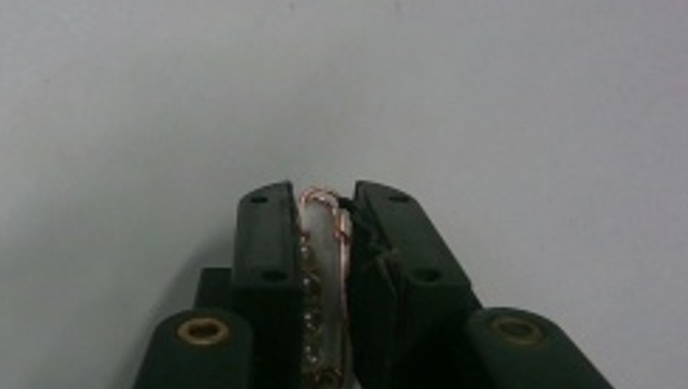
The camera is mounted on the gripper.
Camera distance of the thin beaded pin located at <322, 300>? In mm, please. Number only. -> 98
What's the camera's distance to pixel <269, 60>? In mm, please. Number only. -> 131
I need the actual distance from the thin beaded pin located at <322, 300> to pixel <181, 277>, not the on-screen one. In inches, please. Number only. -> 1.2
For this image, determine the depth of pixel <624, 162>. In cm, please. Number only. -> 13.3
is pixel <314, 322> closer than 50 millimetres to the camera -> nope
